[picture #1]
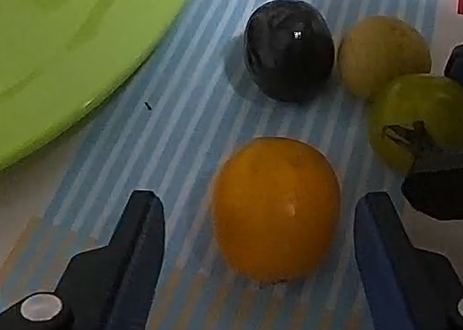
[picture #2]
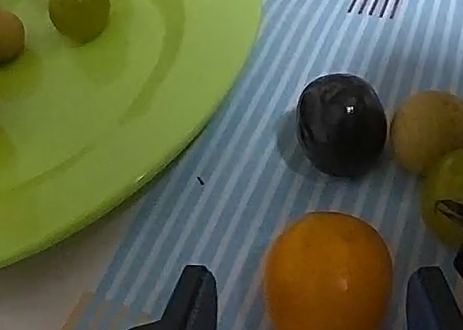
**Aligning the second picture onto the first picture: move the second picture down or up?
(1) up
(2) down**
(1) up

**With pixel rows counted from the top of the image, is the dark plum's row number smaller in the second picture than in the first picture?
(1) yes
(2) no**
(2) no

